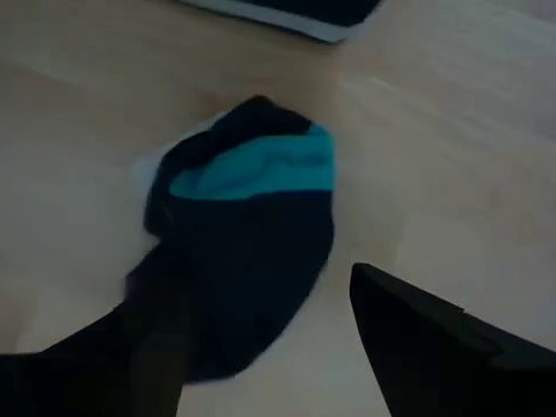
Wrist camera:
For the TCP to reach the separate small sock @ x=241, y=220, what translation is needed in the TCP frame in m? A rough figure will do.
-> Left 0.01 metres / up 0.00 metres / forward 0.03 metres
